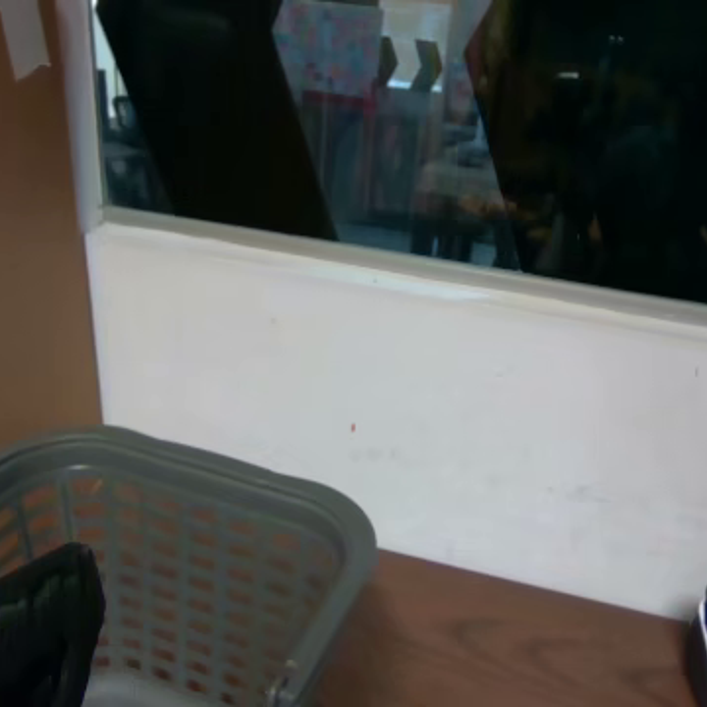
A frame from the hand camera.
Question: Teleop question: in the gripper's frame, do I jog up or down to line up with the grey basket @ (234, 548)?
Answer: down

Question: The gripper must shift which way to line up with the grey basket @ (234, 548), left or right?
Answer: left

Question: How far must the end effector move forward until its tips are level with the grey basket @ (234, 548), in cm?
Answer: 30.8 cm

